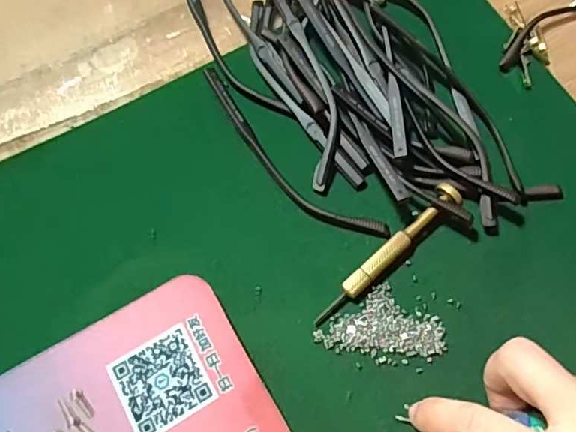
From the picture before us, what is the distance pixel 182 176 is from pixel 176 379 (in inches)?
4.09

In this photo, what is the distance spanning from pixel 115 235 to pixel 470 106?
0.664ft

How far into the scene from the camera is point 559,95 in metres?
0.287

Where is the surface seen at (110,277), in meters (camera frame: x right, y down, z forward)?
(-0.088, 0.030, 0.257)

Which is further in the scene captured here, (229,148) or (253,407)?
(229,148)

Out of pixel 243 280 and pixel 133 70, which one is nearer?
pixel 243 280

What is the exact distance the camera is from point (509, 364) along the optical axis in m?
0.201

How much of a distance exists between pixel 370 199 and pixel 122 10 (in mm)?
189

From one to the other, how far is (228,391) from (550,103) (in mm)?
231

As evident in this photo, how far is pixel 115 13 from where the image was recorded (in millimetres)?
312

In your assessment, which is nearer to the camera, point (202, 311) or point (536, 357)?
point (536, 357)

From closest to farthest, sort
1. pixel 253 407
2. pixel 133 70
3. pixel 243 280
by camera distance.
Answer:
pixel 253 407 → pixel 243 280 → pixel 133 70

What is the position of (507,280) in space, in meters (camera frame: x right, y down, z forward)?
(0.110, 0.032, 0.253)

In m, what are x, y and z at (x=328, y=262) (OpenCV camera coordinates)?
(0.020, 0.023, 0.257)

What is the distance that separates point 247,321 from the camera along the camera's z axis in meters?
0.248

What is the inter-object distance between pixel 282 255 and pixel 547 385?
130mm

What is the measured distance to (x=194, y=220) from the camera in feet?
0.876

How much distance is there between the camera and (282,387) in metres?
0.238

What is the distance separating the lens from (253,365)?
234mm

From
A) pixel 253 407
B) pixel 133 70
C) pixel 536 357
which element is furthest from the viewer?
pixel 133 70

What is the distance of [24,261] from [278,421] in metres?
0.146

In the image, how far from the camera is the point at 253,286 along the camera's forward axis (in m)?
0.253

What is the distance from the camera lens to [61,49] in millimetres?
302
